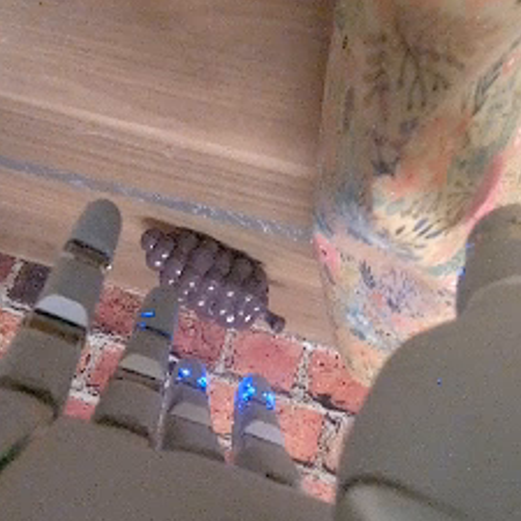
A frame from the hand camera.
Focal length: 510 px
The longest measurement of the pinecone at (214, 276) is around 11.5 cm.
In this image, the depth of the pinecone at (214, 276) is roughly 42.1 cm.
